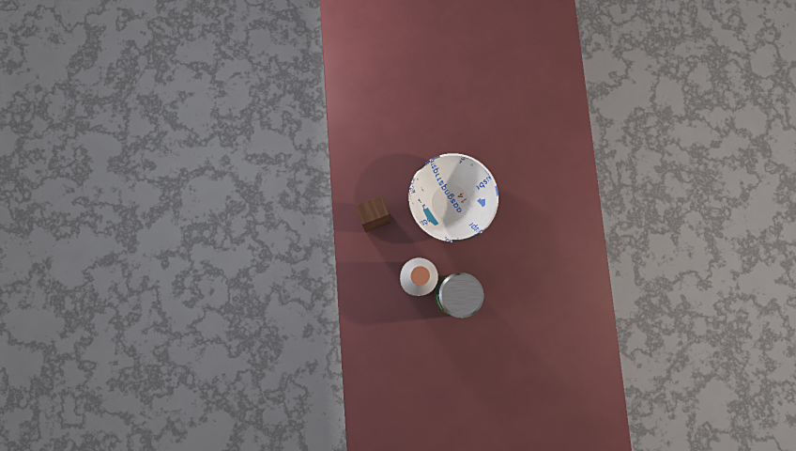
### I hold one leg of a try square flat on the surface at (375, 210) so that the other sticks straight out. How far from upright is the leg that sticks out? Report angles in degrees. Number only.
0

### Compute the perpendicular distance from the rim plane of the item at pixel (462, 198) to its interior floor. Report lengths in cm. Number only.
5.9

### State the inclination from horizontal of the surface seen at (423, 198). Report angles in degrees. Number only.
44

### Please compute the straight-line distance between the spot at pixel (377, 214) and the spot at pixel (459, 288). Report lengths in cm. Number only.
18.2

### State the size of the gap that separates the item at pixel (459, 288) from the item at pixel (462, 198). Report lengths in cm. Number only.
5.6

